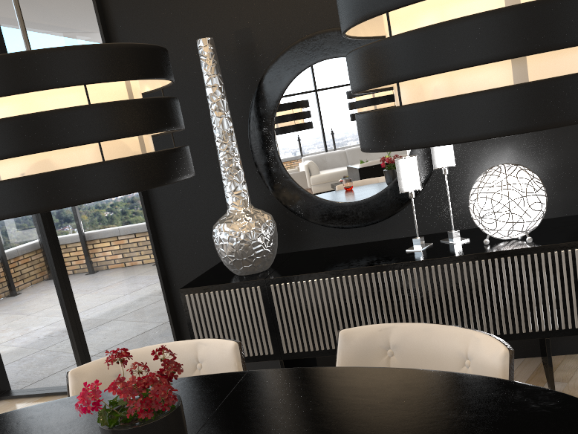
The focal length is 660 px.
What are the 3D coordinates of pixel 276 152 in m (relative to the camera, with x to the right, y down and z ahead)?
(-0.07, -0.36, 3.74)

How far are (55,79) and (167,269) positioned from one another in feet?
9.98

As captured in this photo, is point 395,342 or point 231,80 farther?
point 231,80

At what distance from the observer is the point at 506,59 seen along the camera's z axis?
866mm

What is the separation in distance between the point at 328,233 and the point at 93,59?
270 centimetres

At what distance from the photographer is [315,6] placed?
356cm

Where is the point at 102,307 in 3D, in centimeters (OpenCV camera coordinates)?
(-121, 59, 426)

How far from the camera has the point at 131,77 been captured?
1210 mm

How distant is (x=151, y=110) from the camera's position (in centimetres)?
124

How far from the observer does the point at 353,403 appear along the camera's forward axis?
1647mm

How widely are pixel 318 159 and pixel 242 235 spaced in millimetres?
673

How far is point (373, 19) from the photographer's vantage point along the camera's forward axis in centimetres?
128

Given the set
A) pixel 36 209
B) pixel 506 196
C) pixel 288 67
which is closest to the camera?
pixel 36 209

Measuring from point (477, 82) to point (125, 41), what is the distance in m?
3.27

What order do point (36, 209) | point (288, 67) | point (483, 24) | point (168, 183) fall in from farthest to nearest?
point (288, 67) > point (168, 183) > point (36, 209) > point (483, 24)

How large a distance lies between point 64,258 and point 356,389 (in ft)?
9.91

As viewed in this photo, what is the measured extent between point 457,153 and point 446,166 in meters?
0.30

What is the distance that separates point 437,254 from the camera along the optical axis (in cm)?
310

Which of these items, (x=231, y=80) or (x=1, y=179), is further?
(x=231, y=80)

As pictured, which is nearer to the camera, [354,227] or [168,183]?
[168,183]

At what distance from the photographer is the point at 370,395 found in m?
1.67

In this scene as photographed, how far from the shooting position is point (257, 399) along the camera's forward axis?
5.87 feet

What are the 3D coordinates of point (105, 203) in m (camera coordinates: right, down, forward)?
(-1.13, -0.08, 4.11)
